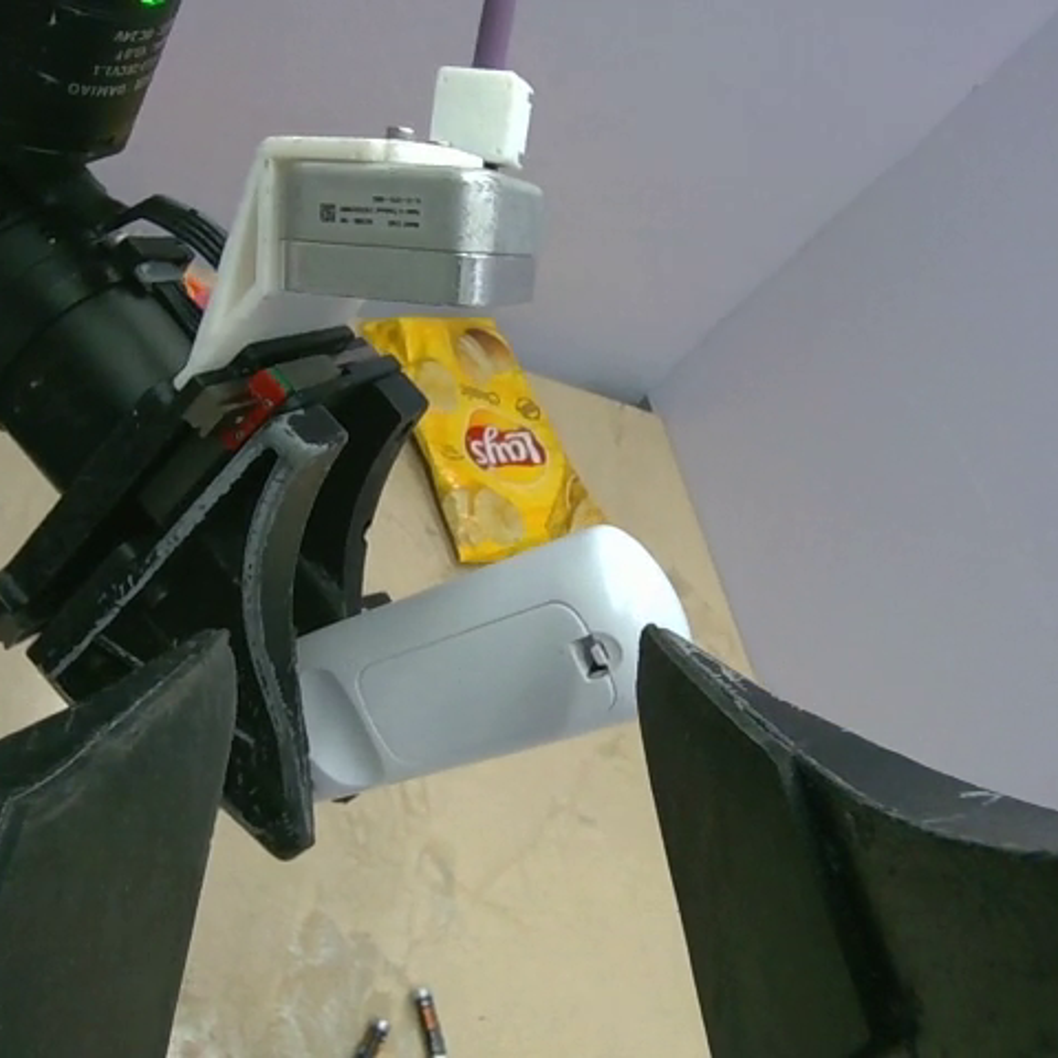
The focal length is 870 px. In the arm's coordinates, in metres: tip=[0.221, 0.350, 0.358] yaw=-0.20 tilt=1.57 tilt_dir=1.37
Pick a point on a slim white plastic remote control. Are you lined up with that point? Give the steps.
Slim white plastic remote control: pixel (505, 660)
Spot straight below the gripper: (49, 1010)
Error right in the picture ≈ 0.032 m
Error up in the picture ≈ 0.022 m
Picture right, in the arm's axes = (cos(yaw), sin(yaw)) = (cos(-0.20), sin(-0.20)) = (0.980, -0.199)
Picture up, in the arm's axes = (-sin(yaw), cos(yaw)) = (0.199, 0.980)
Move = error right · picture right + error up · picture up = 0.032 · (0.980, -0.199) + 0.022 · (0.199, 0.980) = (0.036, 0.015) m
Target = tip + move = (0.221, 0.350) + (0.036, 0.015) = (0.257, 0.365) m
Distance to move = √(0.036² + 0.015²) = 0.039 m
Lined up (within 0.02 m)? 0.039 ≥ 0.02, so no
